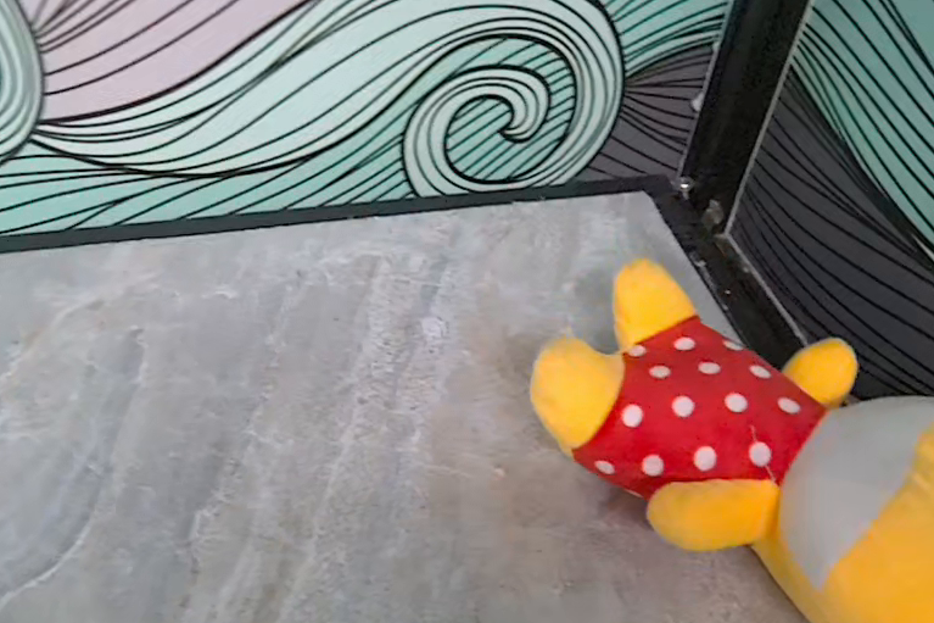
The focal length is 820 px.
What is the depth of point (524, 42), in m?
0.512
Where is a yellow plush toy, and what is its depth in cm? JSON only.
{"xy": [871, 518], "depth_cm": 27.9}
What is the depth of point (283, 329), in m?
0.441
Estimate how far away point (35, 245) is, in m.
0.483
